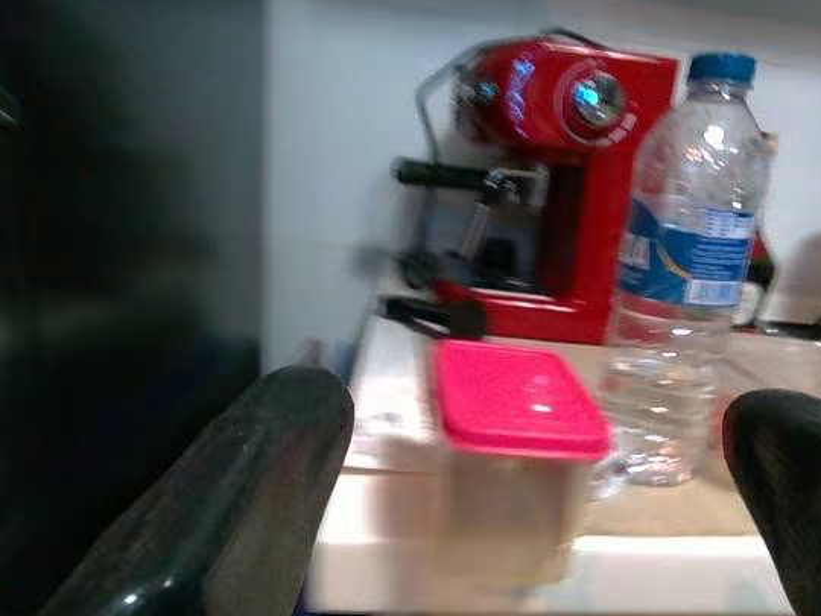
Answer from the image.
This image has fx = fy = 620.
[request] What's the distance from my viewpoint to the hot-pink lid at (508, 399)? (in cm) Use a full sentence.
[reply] In camera coordinates, the hot-pink lid at (508, 399) has a depth of 22.9 cm.
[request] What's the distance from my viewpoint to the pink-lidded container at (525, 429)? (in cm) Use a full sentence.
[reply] In camera coordinates, the pink-lidded container at (525, 429) has a depth of 20.9 cm.
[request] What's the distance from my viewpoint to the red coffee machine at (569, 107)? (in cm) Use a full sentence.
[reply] In camera coordinates, the red coffee machine at (569, 107) has a depth of 54.1 cm.
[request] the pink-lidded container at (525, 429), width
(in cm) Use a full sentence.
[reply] The real-world width of the pink-lidded container at (525, 429) is close to 4.9 cm.
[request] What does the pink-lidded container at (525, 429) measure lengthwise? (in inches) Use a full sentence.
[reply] Physically, the pink-lidded container at (525, 429) is about 3.8 in in length.
